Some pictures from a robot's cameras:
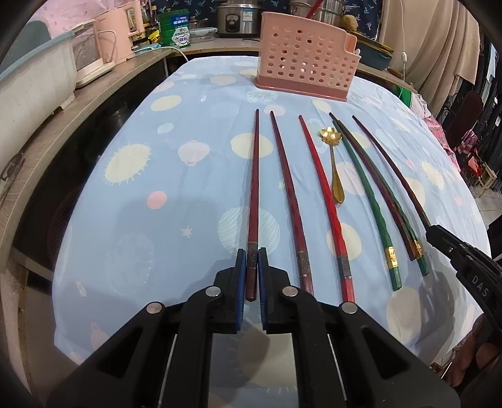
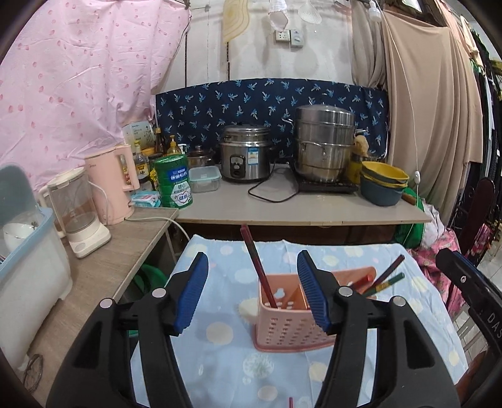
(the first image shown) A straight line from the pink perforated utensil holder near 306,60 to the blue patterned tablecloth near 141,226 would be 13.2 inches long.
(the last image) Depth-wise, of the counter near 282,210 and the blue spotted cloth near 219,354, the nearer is the blue spotted cloth.
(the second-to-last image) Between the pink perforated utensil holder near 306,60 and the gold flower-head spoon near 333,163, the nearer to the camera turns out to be the gold flower-head spoon.
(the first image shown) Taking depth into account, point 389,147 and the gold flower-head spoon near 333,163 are 5.2 inches apart.
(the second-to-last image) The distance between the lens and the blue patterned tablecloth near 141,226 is 5.7 inches.
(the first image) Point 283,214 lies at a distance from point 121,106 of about 23.8 inches.
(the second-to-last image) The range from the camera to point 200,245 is 5.5 inches.
